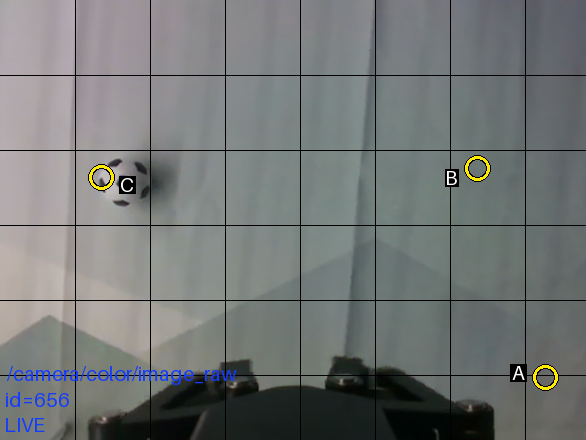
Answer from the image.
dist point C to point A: 14.6 inches
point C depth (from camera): 15.2 inches
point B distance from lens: 16.8 inches
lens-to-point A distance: 17.3 inches
